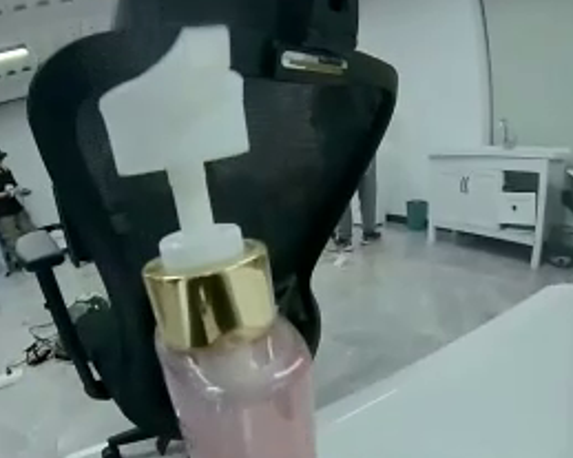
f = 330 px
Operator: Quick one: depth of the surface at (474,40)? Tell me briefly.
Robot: Roughly 274.7 cm from the viewpoint.
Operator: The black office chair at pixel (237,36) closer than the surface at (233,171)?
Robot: Yes.
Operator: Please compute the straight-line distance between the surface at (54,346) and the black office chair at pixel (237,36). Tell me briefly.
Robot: It comes to 193.7 cm.
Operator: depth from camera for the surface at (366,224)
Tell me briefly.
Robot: Its depth is about 297.4 cm.
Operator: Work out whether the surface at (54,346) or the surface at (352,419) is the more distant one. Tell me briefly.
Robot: That's the surface at (54,346).
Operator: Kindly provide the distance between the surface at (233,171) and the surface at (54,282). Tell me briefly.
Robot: 46.2 cm
